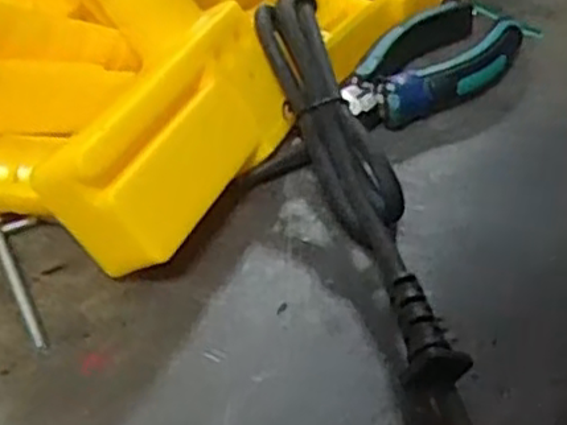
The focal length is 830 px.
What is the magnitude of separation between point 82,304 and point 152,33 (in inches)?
4.13

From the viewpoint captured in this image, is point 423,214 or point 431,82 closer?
point 423,214

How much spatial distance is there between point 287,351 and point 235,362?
0.017 meters

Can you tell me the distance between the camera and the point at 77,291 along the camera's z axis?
0.285m

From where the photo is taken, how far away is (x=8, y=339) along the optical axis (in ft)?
0.881

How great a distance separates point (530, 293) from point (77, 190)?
0.506 ft

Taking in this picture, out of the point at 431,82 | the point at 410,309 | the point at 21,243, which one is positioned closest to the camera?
the point at 410,309

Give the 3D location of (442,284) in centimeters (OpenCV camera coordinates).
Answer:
(5.5, 2.5, 28.6)

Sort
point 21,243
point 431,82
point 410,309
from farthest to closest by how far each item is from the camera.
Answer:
1. point 431,82
2. point 21,243
3. point 410,309

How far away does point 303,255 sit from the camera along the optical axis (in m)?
0.297

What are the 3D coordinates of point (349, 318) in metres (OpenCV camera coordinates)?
(0.022, 0.035, 0.275)

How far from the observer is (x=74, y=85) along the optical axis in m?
0.303

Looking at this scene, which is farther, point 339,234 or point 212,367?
point 339,234

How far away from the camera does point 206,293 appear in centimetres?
28.5

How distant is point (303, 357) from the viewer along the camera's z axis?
0.263 metres

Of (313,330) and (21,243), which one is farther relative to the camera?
(21,243)

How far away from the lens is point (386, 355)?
26.3cm

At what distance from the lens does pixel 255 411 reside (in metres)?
0.248

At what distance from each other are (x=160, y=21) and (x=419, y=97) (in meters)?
0.111

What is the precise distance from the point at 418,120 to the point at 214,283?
0.399ft

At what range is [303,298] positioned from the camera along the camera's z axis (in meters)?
0.280

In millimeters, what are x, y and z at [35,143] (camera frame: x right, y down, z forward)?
(-90, -25, 308)
